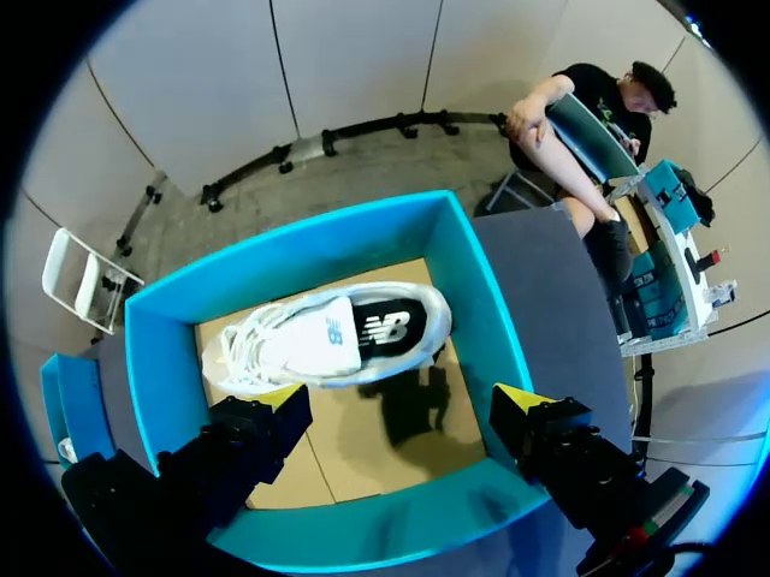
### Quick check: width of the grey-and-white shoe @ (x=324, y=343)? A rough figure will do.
8 cm wide.

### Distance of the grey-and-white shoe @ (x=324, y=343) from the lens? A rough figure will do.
20 cm, roughly.

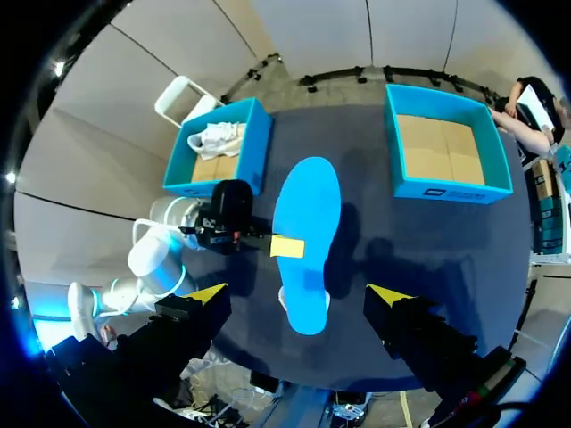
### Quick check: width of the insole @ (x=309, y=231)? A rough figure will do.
7 cm wide.

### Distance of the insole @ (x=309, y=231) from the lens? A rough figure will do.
23 cm, roughly.

